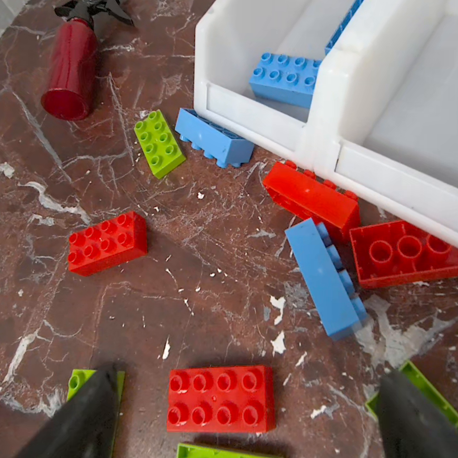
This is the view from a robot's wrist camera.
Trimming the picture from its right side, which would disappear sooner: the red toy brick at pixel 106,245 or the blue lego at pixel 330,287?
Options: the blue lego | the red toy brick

the blue lego

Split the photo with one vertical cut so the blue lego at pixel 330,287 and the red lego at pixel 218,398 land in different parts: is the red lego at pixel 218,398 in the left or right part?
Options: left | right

left

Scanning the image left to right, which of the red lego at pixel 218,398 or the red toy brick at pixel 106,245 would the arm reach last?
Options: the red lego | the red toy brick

the red lego

